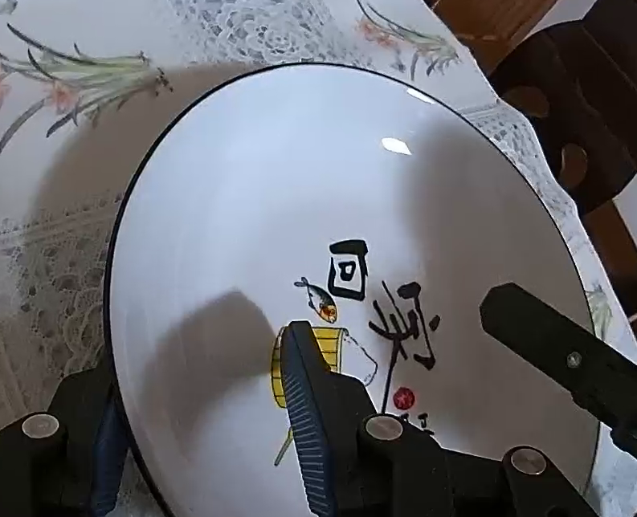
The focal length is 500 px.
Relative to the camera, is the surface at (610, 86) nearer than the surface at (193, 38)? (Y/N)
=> N
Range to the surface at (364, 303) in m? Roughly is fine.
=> 0.17
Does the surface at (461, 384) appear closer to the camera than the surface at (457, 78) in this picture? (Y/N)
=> Y
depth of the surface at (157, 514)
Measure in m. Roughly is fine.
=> 0.11
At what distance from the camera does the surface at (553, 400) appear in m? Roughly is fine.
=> 0.17
